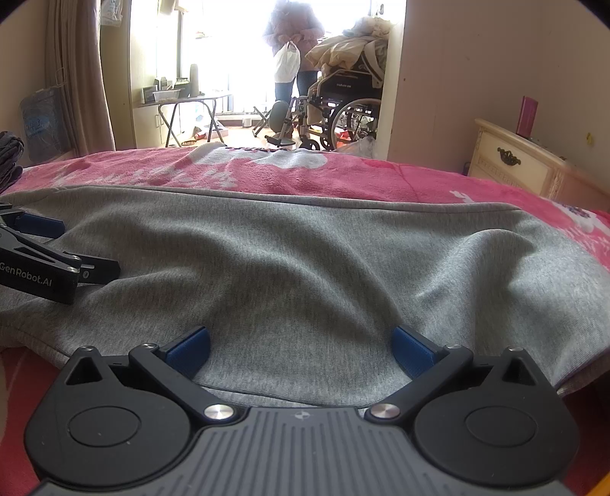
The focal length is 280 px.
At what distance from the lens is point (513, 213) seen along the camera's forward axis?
22.0 centimetres

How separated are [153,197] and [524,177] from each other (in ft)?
3.252

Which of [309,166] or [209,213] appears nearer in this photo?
[209,213]

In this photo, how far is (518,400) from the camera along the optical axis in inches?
2.06

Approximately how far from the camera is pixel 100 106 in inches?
39.87

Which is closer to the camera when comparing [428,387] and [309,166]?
[428,387]

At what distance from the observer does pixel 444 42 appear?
0.848 meters

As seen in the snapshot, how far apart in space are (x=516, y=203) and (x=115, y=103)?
1941mm

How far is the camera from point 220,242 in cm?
18.4

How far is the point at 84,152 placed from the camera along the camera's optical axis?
1082mm

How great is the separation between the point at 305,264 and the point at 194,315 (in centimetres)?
7.5

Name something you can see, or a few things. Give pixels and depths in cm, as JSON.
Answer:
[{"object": "loaded wheelchair", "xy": [343, 111], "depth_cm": 146.9}, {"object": "grey sweatshirt-like garment", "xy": [305, 260], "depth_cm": 18.4}, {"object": "white bag", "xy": [288, 61], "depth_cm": 168.8}, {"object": "cream nightstand", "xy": [526, 164], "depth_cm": 66.5}, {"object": "folding table", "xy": [198, 99], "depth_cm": 144.3}, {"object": "pink flowered blanket", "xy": [343, 176], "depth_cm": 30.8}]

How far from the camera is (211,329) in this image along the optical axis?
146 millimetres

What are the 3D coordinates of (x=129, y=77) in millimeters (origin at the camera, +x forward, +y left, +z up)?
(1196, 1061, 1123)

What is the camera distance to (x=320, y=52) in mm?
1332

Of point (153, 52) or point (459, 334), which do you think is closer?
point (459, 334)

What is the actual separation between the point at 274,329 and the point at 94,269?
0.131 metres

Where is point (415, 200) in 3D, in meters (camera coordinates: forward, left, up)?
(0.273, -0.115, 0.065)
